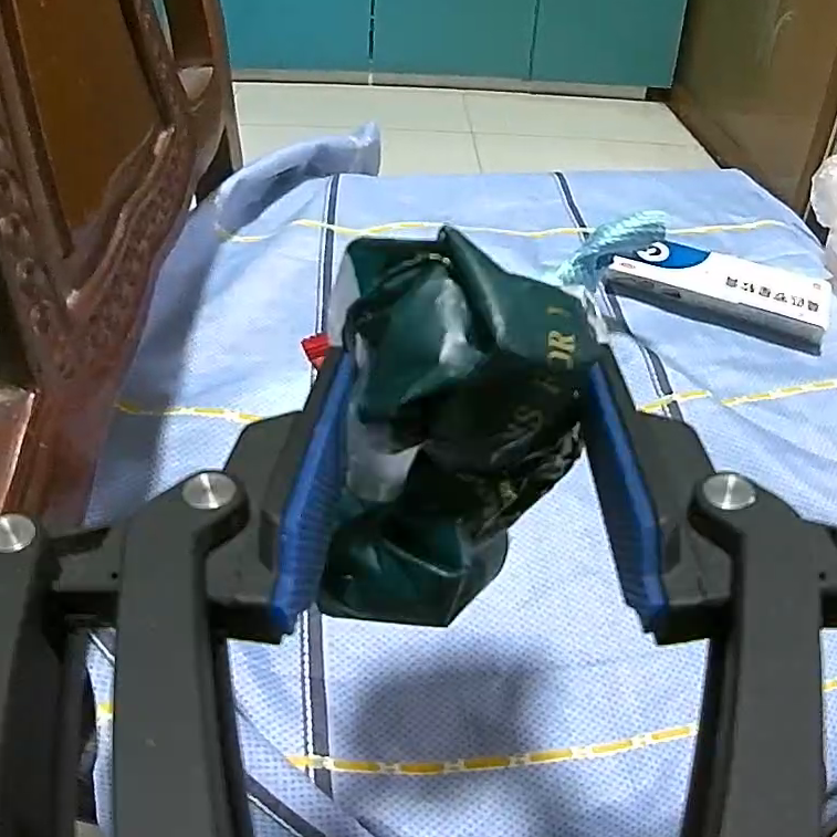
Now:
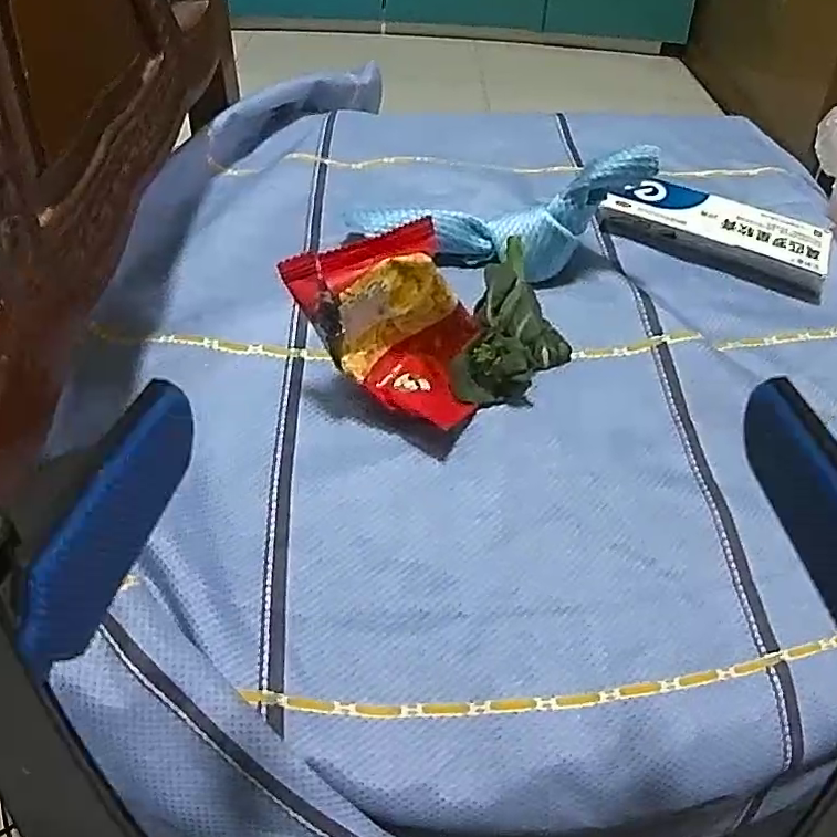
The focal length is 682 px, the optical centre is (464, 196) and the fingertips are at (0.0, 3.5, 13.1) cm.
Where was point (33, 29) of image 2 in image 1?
[54, 108]
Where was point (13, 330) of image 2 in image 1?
[49, 417]
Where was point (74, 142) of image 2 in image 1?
[95, 219]
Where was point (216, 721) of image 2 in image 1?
[267, 786]
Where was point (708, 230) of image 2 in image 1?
[711, 288]
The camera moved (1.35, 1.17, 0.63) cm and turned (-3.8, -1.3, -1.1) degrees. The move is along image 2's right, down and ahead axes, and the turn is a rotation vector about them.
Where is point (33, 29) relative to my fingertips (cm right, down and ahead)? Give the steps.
Match in image 1: (54, 108)
Lens distortion: too large to triangulate
Estimated depth ≈ 19.5 cm
Right of the camera ≈ -14.8 cm
Down from the camera ≈ -5.7 cm
From the fingertips = (right, down, depth) − fingertips = (-14.8, -5.7, 19.5) − (0.0, 3.5, 13.1) = (-14.8, -9.2, 6.4) cm
Between the fingers? no
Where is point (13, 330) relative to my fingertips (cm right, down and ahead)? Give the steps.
Match in image 1: (49, 417)
Lens distortion: too large to triangulate
Estimated depth ≈ 16.3 cm
Right of the camera ≈ -13.0 cm
Down from the camera ≈ 3.9 cm
From the fingertips = (right, down, depth) − fingertips = (-13.0, 3.9, 16.3) − (0.0, 3.5, 13.1) = (-13.0, 0.4, 3.2) cm
Between the fingers? no
